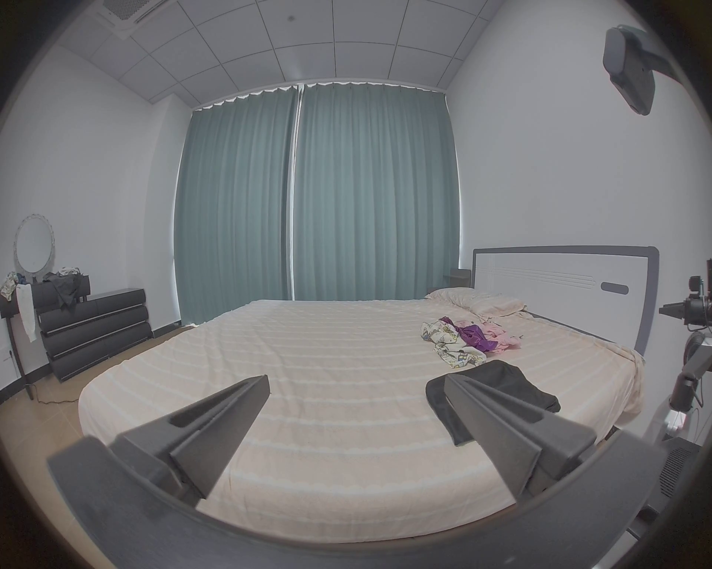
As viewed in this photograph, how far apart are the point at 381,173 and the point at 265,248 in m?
1.412

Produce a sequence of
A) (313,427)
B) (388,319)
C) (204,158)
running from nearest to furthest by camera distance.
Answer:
(313,427)
(388,319)
(204,158)

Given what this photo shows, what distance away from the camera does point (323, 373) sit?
56.2 centimetres

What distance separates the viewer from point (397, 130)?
1730mm

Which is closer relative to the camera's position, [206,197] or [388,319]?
[388,319]

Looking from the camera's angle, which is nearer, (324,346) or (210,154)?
(324,346)

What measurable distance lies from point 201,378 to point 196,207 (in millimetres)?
2196

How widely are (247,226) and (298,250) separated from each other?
0.623 metres

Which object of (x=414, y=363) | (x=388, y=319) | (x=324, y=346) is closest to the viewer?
(x=414, y=363)

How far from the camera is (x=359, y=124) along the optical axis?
1704mm

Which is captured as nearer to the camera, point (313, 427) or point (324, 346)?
point (313, 427)

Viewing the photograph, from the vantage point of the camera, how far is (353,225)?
1849 mm

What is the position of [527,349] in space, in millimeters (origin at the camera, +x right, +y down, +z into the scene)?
(710, 267, 605)

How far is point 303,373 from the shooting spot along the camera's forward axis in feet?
1.828

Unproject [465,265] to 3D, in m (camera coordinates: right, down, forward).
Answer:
(1.138, -0.199, 1.823)

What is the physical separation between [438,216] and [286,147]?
5.842 feet

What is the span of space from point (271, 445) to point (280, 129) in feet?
8.295

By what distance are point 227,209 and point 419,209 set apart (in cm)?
204.2

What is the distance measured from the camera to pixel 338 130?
1703mm

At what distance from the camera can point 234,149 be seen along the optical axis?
5.444ft

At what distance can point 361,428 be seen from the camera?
35.1cm

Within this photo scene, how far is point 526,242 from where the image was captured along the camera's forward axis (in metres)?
1.019

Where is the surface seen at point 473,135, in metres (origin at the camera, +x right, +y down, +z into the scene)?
(1.156, -1.470, 1.402)
